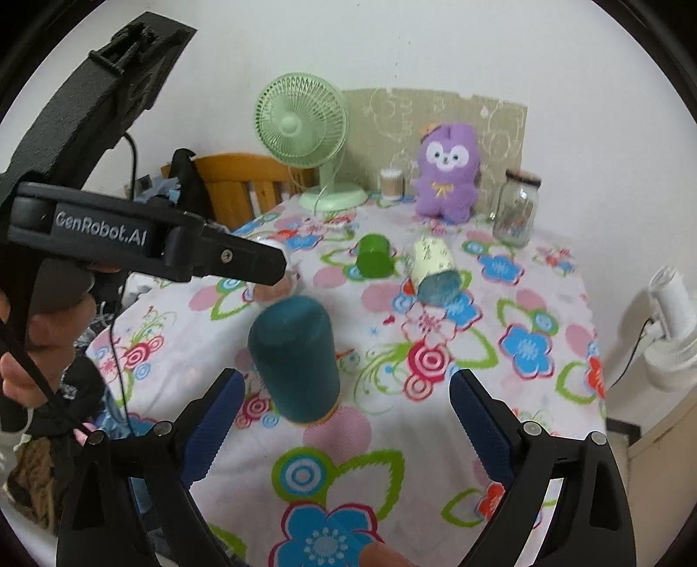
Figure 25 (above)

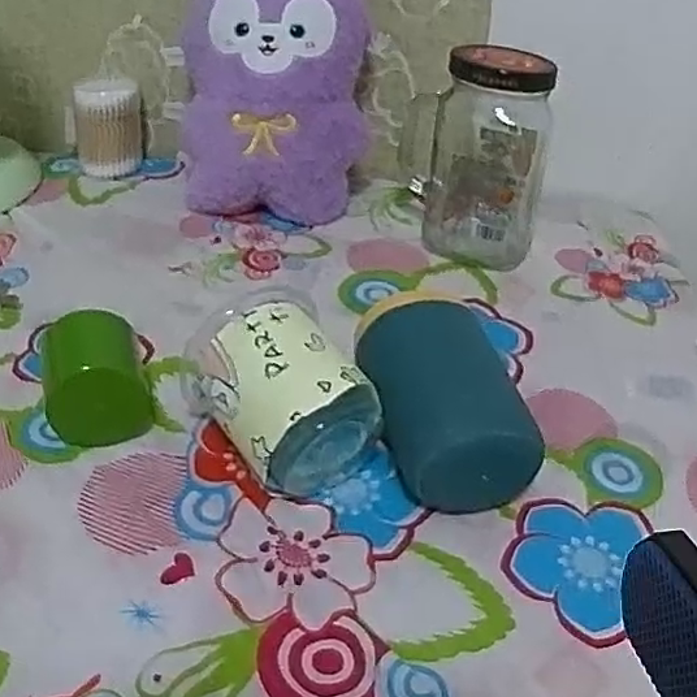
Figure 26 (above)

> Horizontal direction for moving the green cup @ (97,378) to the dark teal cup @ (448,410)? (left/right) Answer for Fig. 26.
right
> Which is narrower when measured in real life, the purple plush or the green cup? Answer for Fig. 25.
green cup
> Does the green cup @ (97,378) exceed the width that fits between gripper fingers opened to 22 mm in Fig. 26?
yep
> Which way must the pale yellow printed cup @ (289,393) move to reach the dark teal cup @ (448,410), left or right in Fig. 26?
right
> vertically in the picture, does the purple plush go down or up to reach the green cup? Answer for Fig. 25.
down
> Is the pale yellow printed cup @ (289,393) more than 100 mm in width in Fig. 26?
nope
